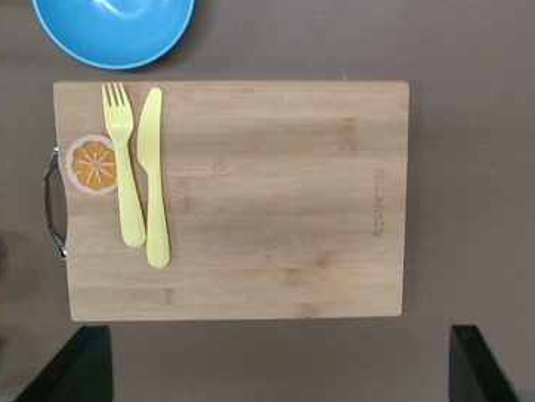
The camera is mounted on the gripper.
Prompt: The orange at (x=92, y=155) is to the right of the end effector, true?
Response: No

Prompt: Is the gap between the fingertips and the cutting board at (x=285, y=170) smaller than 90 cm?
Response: Yes

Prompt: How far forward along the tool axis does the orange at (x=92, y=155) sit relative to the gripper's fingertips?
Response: About 36.7 cm

